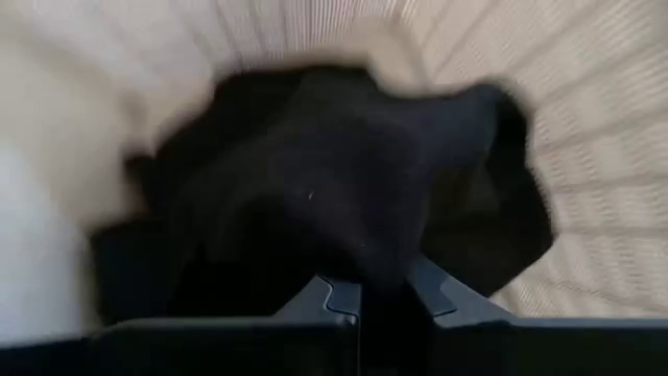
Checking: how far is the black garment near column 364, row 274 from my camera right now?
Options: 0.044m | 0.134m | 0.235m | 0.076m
0.076m
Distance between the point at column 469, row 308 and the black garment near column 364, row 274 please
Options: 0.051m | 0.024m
0.024m
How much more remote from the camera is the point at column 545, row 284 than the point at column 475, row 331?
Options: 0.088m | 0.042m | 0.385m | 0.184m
0.184m
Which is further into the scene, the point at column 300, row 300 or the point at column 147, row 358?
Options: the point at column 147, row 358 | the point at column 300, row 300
the point at column 300, row 300
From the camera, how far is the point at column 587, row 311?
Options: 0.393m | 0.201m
0.201m
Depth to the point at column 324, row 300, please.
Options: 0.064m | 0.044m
0.064m
